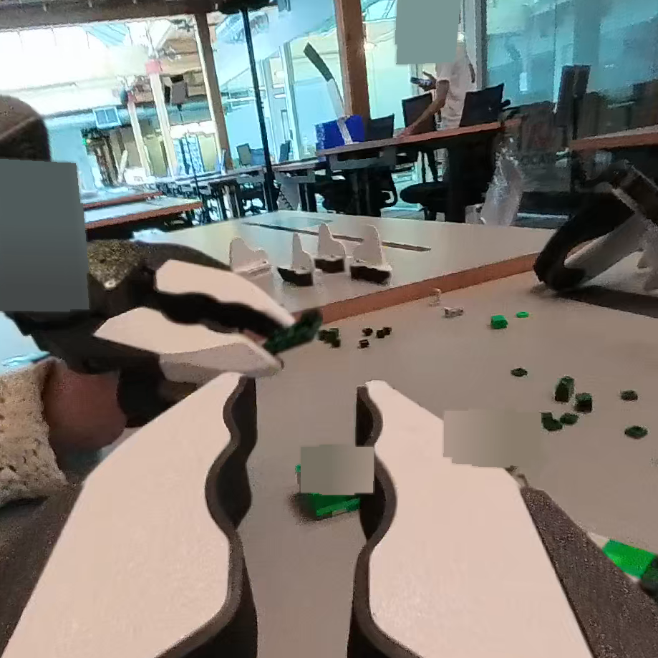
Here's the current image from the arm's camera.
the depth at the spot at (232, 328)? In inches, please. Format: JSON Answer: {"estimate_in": 11.7}
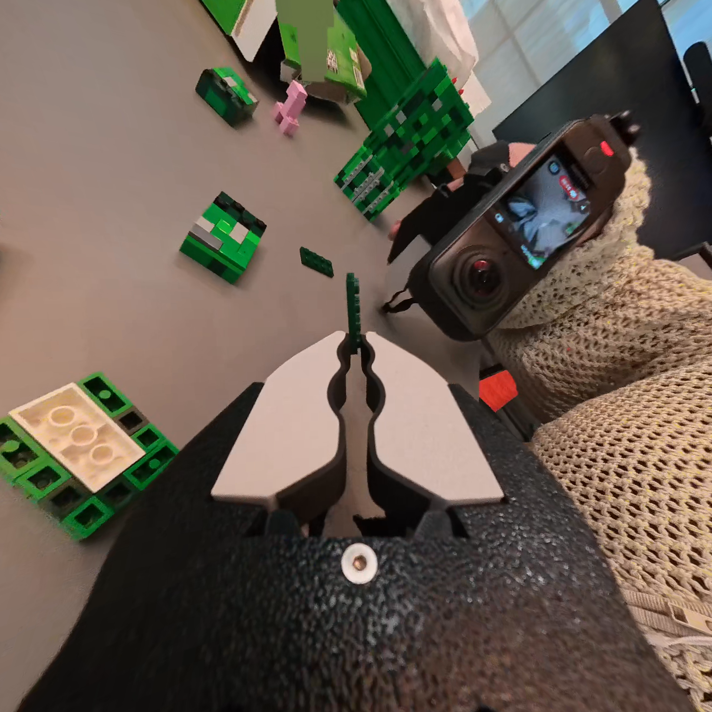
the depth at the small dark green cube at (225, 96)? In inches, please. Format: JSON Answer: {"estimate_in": 9.3}
